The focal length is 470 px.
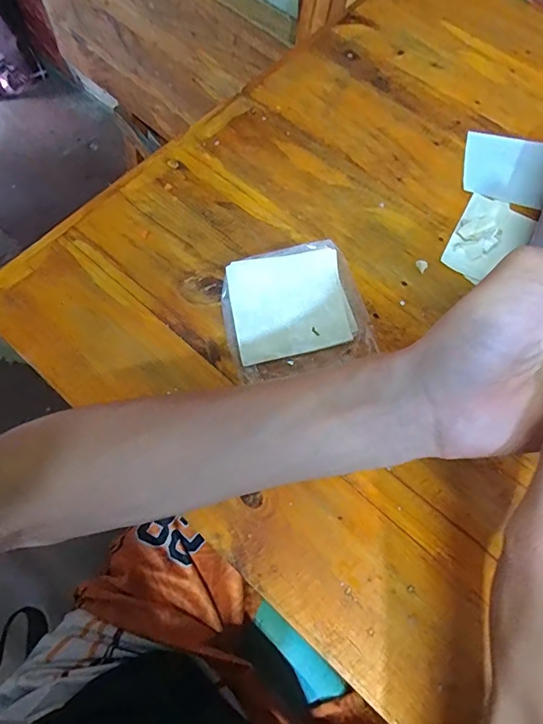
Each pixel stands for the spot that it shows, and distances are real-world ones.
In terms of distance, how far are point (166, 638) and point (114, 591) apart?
0.069 metres

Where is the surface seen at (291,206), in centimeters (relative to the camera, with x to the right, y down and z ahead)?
(1.6, -12.9, 39.3)

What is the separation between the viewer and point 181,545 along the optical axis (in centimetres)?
50.3

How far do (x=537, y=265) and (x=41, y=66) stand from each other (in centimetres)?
164.7

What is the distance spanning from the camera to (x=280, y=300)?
33.7 cm

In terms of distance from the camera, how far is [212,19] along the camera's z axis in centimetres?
70.3

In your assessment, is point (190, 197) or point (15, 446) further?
point (190, 197)

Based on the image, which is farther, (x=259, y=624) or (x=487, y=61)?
(x=259, y=624)

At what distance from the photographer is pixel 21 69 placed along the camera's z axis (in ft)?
4.564

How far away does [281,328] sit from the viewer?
13.06 inches

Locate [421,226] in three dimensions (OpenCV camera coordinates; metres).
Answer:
(0.123, -0.111, 0.389)

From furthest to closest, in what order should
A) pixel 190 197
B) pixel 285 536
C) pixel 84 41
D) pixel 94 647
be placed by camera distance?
pixel 84 41, pixel 94 647, pixel 190 197, pixel 285 536

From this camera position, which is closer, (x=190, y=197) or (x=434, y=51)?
(x=190, y=197)

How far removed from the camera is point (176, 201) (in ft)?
1.284

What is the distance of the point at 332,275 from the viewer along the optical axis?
0.344m

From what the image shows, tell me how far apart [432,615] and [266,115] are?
0.415 m

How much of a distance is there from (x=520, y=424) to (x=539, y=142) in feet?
1.097

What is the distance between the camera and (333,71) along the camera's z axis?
0.451 meters

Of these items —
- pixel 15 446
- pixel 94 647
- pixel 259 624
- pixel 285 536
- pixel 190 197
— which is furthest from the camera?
pixel 259 624

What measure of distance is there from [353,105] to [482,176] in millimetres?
135

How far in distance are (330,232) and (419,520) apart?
0.746 ft

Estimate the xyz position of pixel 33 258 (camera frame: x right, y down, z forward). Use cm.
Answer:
(-18.6, -8.1, 37.0)

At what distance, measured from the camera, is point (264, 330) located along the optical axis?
1.085 feet
